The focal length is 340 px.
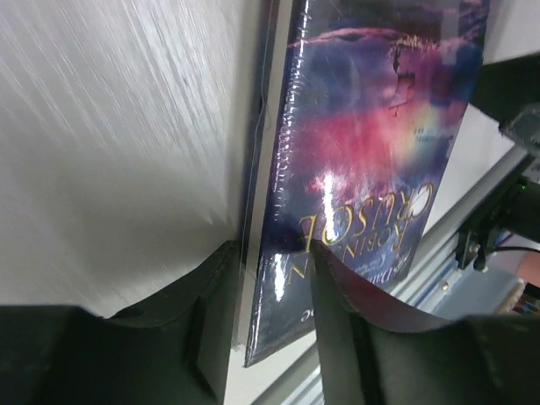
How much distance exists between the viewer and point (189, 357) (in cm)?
7.0

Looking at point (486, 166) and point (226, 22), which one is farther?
point (486, 166)

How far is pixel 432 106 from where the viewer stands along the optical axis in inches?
6.97

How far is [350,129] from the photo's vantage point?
0.460 feet

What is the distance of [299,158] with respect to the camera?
0.13 meters

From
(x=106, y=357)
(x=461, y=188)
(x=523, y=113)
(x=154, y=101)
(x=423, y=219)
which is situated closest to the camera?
(x=106, y=357)

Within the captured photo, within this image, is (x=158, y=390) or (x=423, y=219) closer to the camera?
(x=158, y=390)

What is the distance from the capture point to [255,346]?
161mm

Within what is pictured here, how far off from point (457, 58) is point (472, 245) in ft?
0.90

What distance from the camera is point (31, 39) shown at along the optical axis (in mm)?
80

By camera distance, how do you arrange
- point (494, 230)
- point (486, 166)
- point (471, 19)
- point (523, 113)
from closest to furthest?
1. point (523, 113)
2. point (471, 19)
3. point (486, 166)
4. point (494, 230)

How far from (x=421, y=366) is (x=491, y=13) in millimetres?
257

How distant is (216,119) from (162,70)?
0.03m

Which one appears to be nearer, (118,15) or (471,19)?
(118,15)

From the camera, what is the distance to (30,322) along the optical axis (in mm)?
34

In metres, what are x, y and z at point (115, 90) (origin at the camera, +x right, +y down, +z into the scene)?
(-0.044, -0.031, 0.096)

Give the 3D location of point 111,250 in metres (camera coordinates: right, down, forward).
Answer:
(-0.053, 0.016, 0.115)

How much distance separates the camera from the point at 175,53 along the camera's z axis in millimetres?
103

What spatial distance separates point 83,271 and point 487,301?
0.70m

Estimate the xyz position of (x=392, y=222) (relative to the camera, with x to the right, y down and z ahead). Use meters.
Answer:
(0.072, 0.012, 0.199)

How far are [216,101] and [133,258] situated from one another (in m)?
0.06

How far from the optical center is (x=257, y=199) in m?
0.13

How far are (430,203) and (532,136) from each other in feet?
0.30
